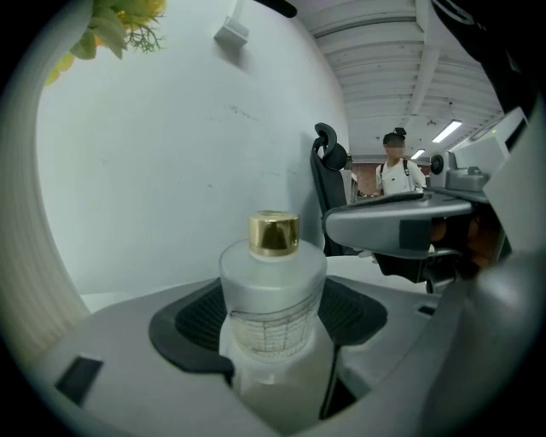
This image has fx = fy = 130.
At which pixel can you see the bottle, and how far away, in centimeters? It may not be in the frame, in which case answer None. -> (274, 290), 5.4 centimetres
